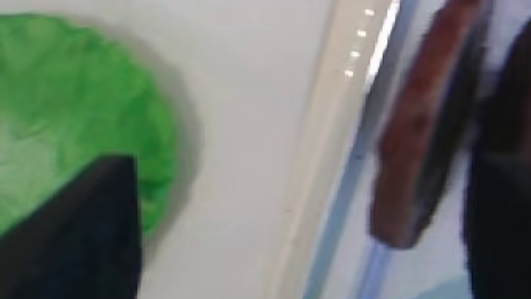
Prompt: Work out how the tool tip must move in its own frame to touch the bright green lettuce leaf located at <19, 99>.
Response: 116 millimetres to the left, then 66 millimetres down, then 178 millimetres forward

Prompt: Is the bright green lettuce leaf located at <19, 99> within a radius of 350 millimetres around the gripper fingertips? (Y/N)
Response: Y

